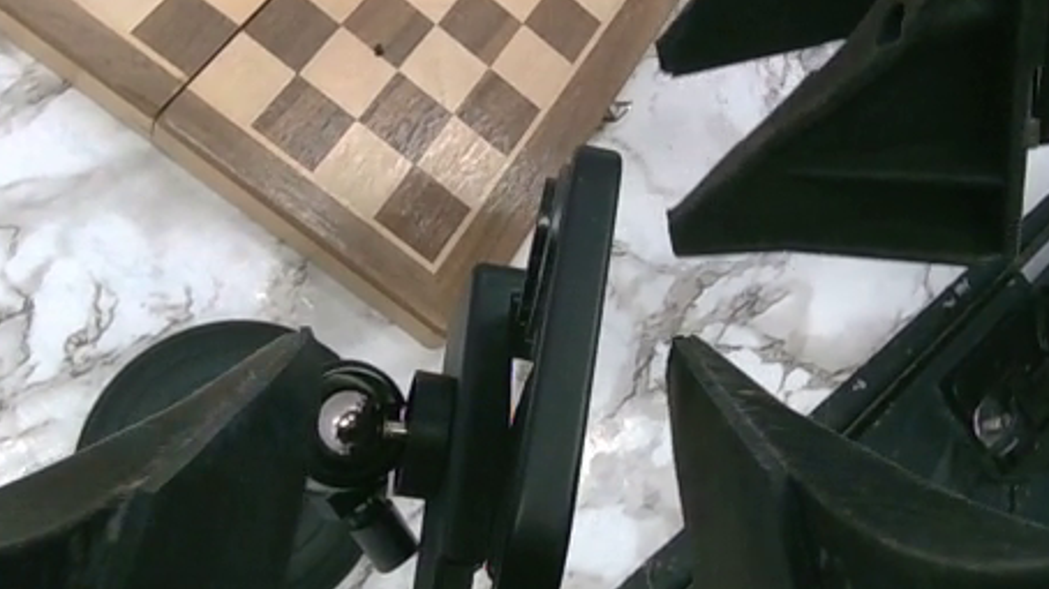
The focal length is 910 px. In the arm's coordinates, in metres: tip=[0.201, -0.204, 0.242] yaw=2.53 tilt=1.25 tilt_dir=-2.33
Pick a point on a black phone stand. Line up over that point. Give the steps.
Black phone stand: pixel (460, 476)
Going straight down, the gripper lands at: (492, 358)
Gap right in the picture ≈ 0.006 m, ignoring height (the point only appears left of the landing spot because of the viewpoint)
Gap up in the picture ≈ -0.015 m
Picture right, in the arm's axes = (cos(yaw), sin(yaw)) = (cos(2.53), sin(2.53)) = (-0.819, 0.574)
Picture up, in the arm's axes = (-sin(yaw), cos(yaw)) = (-0.574, -0.819)
Move = gap right × picture right + gap up × picture up = 0.006 × (-0.819, 0.574) + (-0.015) × (-0.574, -0.819) = (0.004, 0.016) m
Goal = tip + move = (0.201, -0.204) + (0.004, 0.016) = (0.205, -0.188) m
Distance to move = √(0.004² + 0.016²) = 0.016 m
Lined up to begin with (within 0.02 m)? 0.016 < 0.02, so yes
